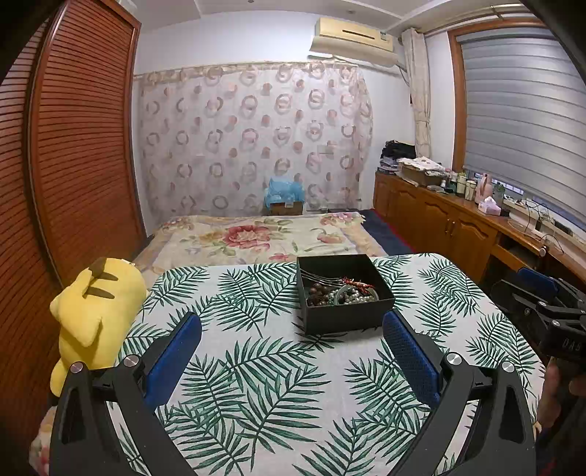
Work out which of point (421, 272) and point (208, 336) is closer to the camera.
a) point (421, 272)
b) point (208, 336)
b
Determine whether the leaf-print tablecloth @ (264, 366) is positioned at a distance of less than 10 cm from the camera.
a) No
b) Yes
a
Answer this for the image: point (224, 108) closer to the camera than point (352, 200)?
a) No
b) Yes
b
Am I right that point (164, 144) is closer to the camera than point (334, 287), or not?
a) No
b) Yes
a
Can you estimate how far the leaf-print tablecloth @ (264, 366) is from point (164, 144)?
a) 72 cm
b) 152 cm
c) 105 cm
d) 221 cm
d
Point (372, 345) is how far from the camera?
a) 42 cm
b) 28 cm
b
